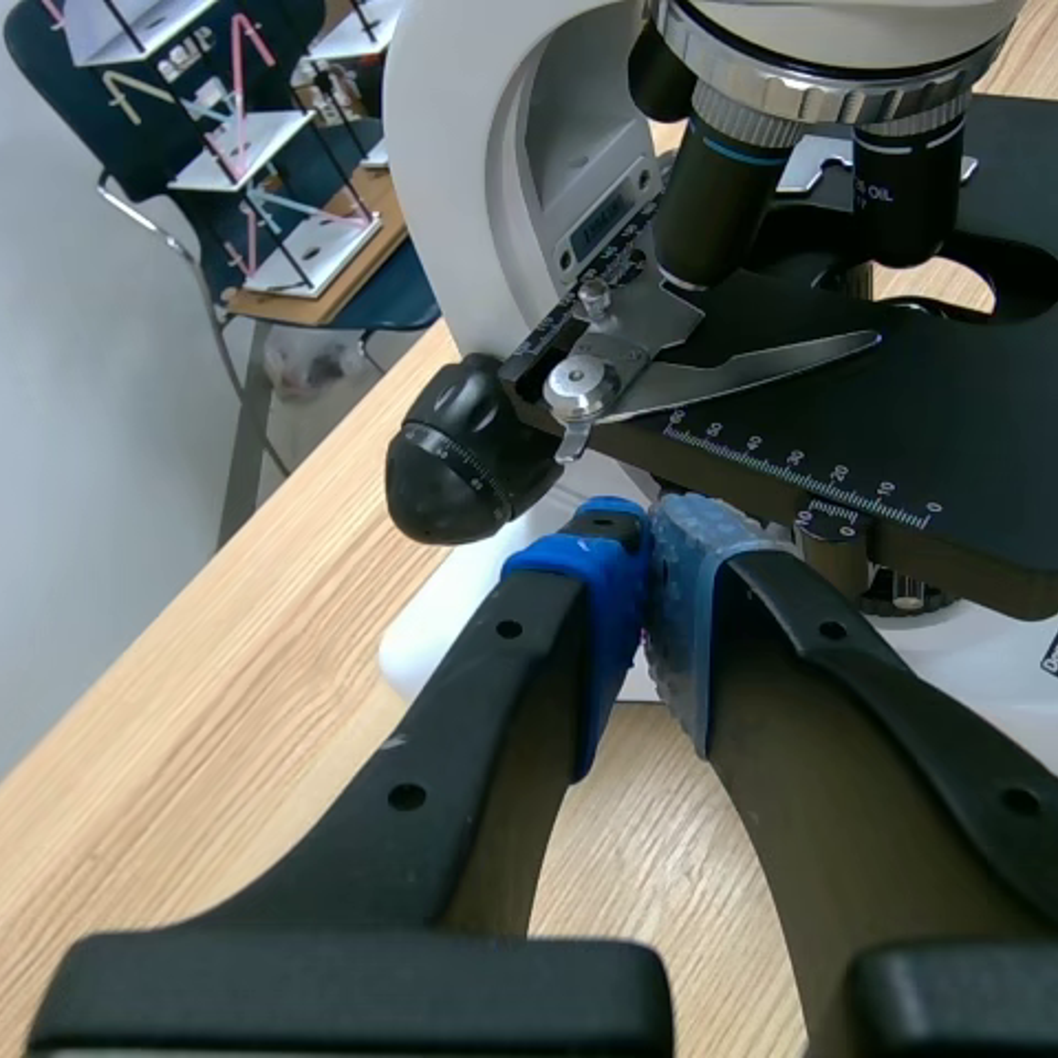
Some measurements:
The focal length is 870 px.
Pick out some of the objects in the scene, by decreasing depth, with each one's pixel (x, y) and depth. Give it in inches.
- white shelf model: [322, 245]; 46.3 in
- white shelf model: [265, 135]; 41.6 in
- dark blue chair: [139, 159]; 41.4 in

